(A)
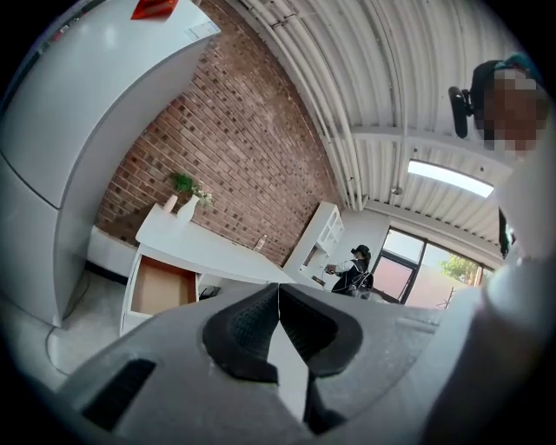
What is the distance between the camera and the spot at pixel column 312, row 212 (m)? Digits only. 2.18
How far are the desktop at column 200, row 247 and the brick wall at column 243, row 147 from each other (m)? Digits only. 0.91
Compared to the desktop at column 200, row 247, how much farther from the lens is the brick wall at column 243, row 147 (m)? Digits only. 0.40
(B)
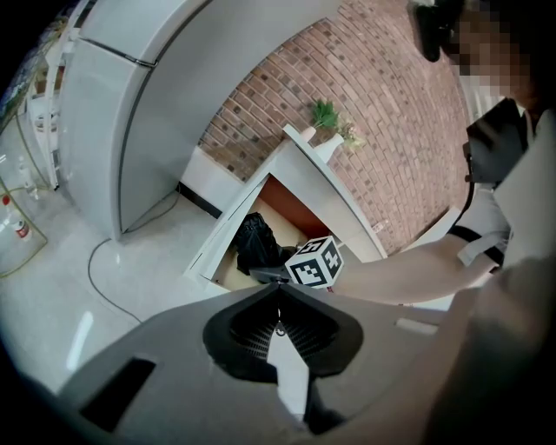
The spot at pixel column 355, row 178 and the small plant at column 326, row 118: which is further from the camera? spot at pixel column 355, row 178
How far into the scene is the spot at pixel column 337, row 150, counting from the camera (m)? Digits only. 0.73
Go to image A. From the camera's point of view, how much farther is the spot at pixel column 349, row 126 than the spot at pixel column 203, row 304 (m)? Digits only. 1.51
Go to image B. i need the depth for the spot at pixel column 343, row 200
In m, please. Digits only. 0.30
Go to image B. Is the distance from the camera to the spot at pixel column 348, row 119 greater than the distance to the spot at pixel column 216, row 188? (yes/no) No
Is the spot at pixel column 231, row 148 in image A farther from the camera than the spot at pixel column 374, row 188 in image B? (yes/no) Yes
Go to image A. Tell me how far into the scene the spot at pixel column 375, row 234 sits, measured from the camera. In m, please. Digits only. 2.55
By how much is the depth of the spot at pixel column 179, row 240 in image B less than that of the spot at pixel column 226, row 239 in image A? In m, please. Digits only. 0.59
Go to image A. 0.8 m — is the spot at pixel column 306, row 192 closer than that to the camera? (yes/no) No
